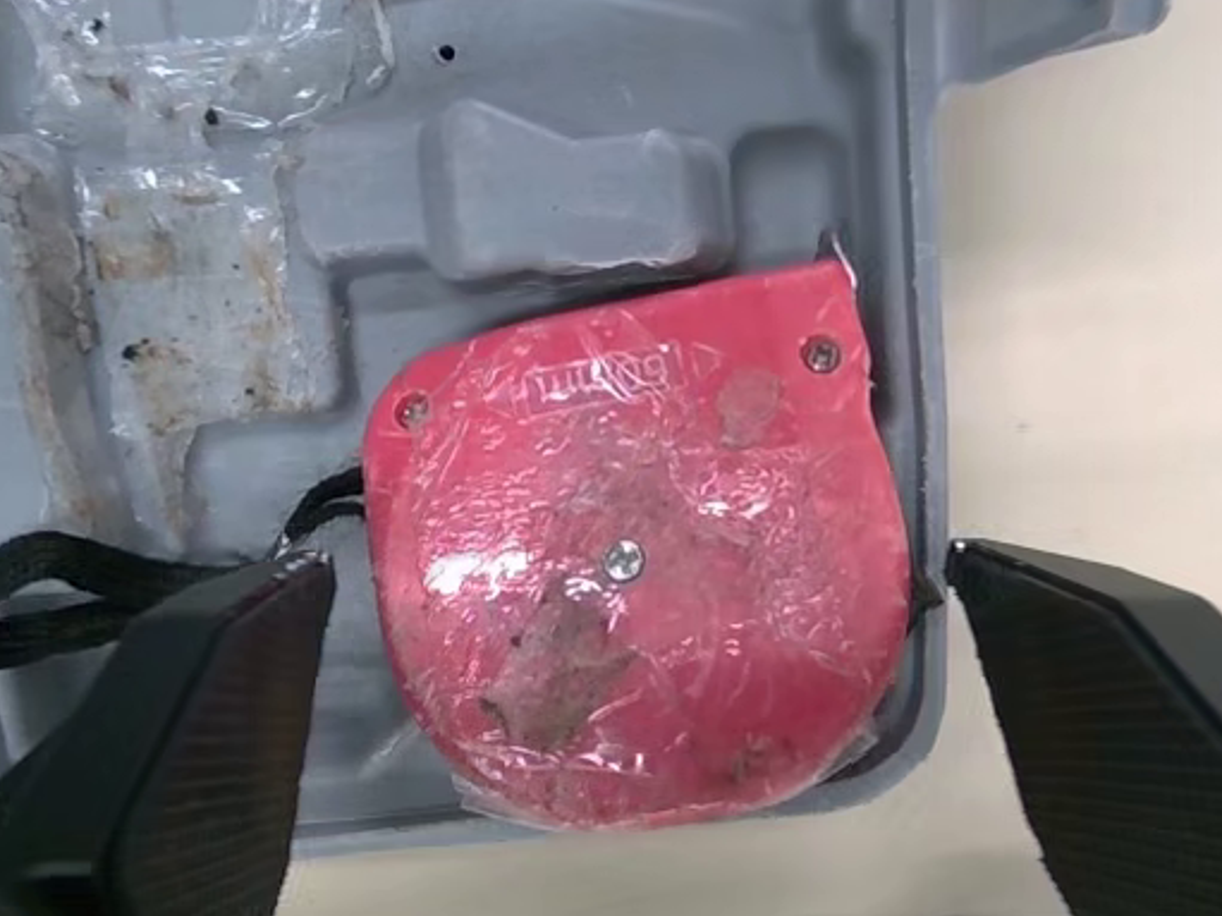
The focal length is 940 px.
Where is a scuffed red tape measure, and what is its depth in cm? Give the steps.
Pixel: (637, 539)
Endpoints: (381, 619), (901, 511)
Apparent span = √((901 − 381)² + (619 − 511)²) = 531 px
Real span ≈ 5.8 cm
Depth = focal length × real span / apparent span = 940 × 5.8 / 531 = 10.3 cm
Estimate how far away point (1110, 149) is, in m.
0.131
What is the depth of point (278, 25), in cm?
12.0
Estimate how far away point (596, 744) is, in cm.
10.0
